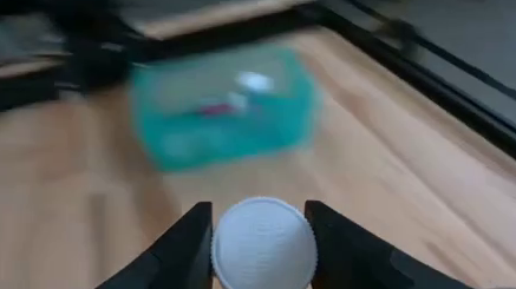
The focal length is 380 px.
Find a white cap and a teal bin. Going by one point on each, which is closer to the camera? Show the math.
White cap: at (262, 241), depth ≈ 9.1 cm
Teal bin: at (189, 91), depth ≈ 45.1 cm
Depths: 9.1 < 45.1
Closer to the camera: white cap
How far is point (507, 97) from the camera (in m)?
1.755
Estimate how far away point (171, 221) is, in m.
0.349
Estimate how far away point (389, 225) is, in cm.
31.8
